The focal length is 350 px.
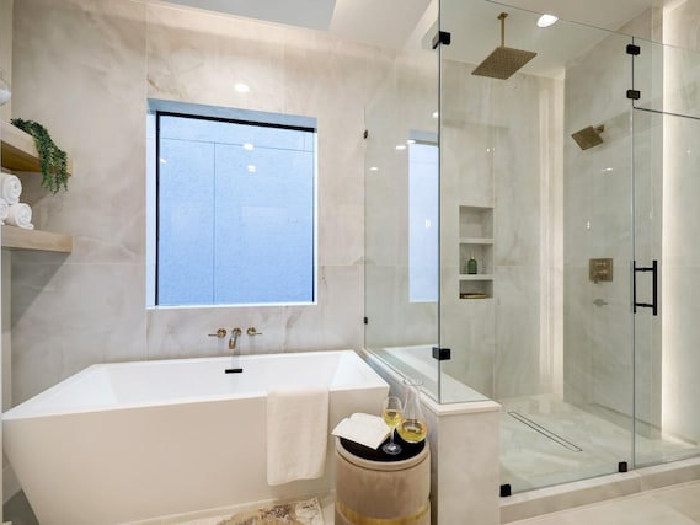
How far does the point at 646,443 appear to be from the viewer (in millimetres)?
2134

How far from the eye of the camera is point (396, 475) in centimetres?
138

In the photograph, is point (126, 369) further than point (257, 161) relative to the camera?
No

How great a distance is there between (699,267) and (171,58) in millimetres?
3744

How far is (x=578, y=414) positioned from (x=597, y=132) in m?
2.00

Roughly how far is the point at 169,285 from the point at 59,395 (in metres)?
1.05

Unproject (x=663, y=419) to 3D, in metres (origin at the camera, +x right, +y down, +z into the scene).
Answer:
(2.09, 1.05, 2.30)

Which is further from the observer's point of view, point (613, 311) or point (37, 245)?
point (613, 311)

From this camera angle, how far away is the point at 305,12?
2076mm

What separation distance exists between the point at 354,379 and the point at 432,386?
0.57 meters

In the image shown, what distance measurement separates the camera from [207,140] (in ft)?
9.15

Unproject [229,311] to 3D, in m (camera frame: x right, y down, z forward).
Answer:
(-0.85, 0.35, 2.49)

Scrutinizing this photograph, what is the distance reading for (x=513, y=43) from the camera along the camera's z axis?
2.12 meters

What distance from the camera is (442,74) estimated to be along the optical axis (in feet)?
5.91

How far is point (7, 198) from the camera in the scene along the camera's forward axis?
1785 millimetres

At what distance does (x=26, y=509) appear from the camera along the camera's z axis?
1.87 meters

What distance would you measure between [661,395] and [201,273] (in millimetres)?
3368

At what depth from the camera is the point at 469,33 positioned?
6.14 feet

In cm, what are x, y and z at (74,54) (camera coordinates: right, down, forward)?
(-172, -130, 223)

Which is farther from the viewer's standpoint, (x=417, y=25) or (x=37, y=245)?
(x=417, y=25)

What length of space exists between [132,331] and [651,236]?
346cm
